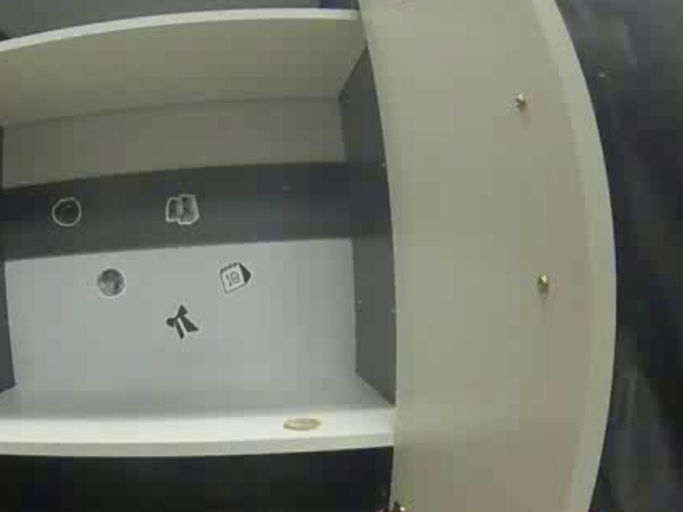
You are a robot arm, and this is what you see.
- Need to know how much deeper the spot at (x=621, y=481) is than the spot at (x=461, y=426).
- 58.9cm
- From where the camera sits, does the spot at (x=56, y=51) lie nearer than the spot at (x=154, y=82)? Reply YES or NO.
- YES
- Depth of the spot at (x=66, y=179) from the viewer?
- 64.8cm
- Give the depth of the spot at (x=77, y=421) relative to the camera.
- 43.2cm
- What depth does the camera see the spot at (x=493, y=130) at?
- 26.3cm
